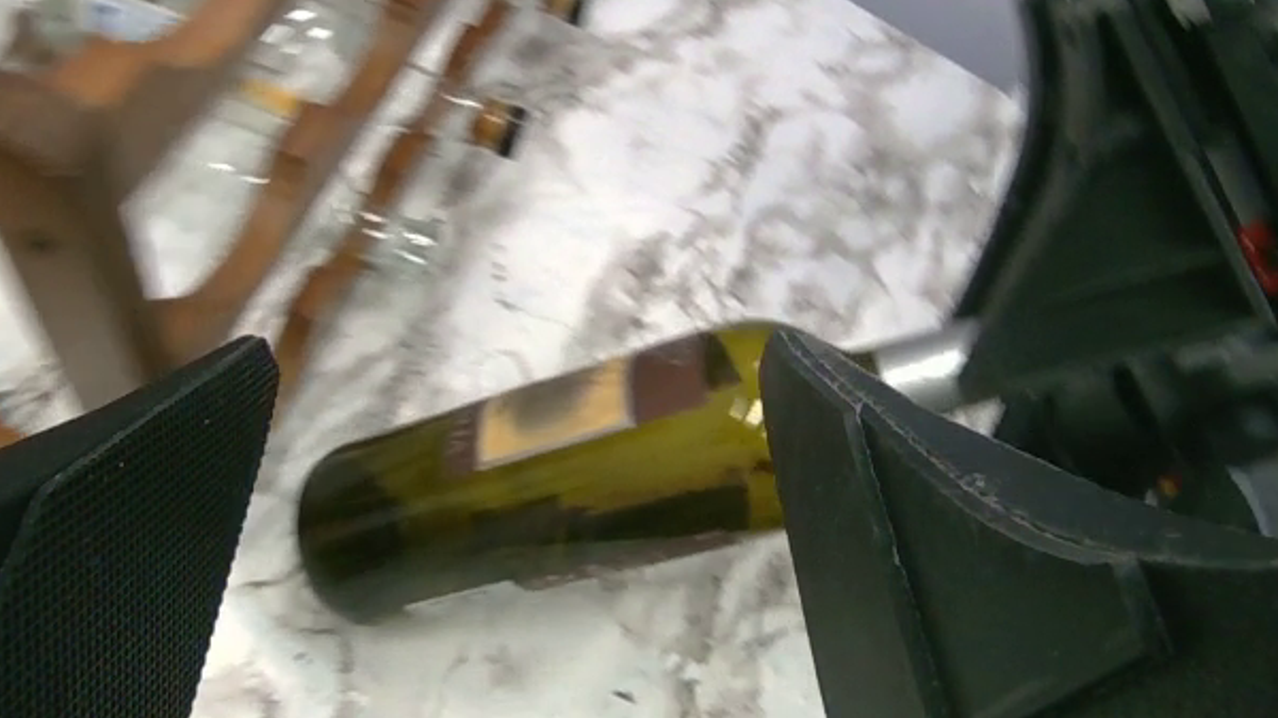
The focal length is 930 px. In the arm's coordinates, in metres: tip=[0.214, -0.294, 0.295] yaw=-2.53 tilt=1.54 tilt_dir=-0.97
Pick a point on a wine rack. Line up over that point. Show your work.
Wine rack: pixel (28, 152)
Spot straight below the gripper: (409, 716)
Error right in the picture ≈ -0.091 m
Error up in the picture ≈ 0.042 m
Picture right, in the arm's axes = (cos(yaw), sin(yaw)) = (cos(-2.53), sin(-2.53)) = (-0.819, -0.574)
Picture up, in the arm's axes = (-sin(yaw), cos(yaw)) = (0.574, -0.819)
Move = error right × picture right + error up × picture up = -0.091 × (-0.819, -0.574) + 0.042 × (0.574, -0.819) = (0.099, 0.018) m
Target = tip + move = (0.214, -0.294) + (0.099, 0.018) = (0.313, -0.276) m
Length of the move = √(0.099² + 0.018²) = 0.101 m
Already lined up (within 0.02 m)? 0.101 ≥ 0.02, so no
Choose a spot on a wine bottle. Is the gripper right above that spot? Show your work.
Wine bottle: pixel (599, 471)
Spot straight below the gripper: (409, 716)
Error right in the picture ≈ 0.051 m
Error up in the picture ≈ 0.052 m
Picture right, in the arm's axes = (cos(yaw), sin(yaw)) = (cos(-2.53), sin(-2.53)) = (-0.819, -0.574)
Picture up, in the arm's axes = (-sin(yaw), cos(yaw)) = (0.574, -0.819)
Move = error right × picture right + error up × picture up = 0.051 × (-0.819, -0.574) + 0.052 × (0.574, -0.819) = (-0.012, -0.072) m
Target = tip + move = (0.214, -0.294) + (-0.012, -0.072) = (0.202, -0.366) m
Length of the move = √((-0.012)² + (-0.072)²) = 0.073 m
Lined up (within 0.02 m)? 0.073 ≥ 0.02, so no
